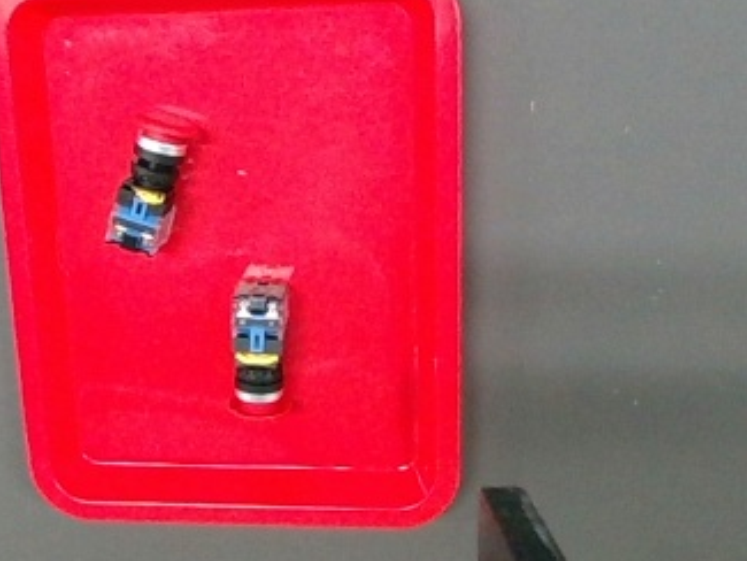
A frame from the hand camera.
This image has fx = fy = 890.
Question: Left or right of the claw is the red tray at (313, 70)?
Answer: Right.

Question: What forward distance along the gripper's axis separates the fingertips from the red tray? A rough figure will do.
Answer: 355 mm.

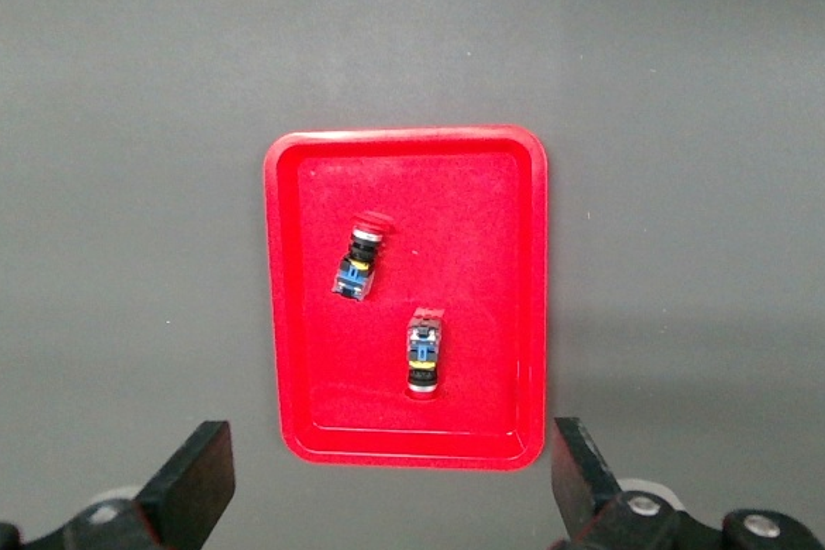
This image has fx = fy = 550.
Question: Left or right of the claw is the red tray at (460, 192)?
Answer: Right.

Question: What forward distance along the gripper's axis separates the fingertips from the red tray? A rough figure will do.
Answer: 369 mm.

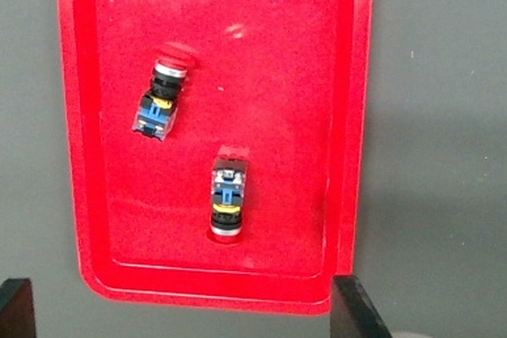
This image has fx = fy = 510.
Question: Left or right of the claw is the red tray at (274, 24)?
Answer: Right.

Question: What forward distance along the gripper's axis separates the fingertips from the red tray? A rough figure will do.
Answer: 292 mm.

